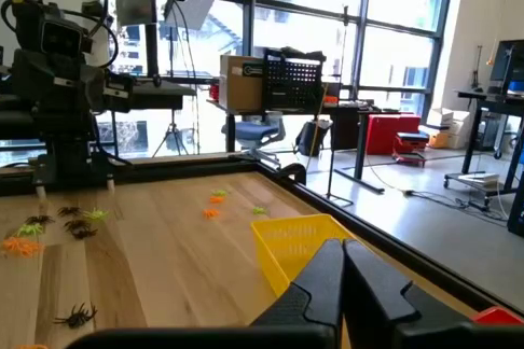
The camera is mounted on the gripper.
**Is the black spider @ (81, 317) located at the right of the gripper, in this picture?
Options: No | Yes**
No

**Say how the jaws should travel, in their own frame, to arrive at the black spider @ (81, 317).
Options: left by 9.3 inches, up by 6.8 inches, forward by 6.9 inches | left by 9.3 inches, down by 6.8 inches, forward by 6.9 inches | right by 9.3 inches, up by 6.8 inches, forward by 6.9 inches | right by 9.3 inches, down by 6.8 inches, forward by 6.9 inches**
left by 9.3 inches, down by 6.8 inches, forward by 6.9 inches

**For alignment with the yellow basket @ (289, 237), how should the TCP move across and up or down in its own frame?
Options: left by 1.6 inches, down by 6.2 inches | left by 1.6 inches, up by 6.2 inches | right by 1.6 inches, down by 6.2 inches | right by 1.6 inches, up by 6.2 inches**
left by 1.6 inches, down by 6.2 inches

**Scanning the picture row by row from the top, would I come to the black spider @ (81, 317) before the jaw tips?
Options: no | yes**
no

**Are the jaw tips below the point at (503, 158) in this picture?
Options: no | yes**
yes

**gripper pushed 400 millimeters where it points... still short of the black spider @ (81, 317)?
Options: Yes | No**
No

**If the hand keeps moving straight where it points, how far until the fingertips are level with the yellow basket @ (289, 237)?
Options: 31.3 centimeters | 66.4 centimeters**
31.3 centimeters

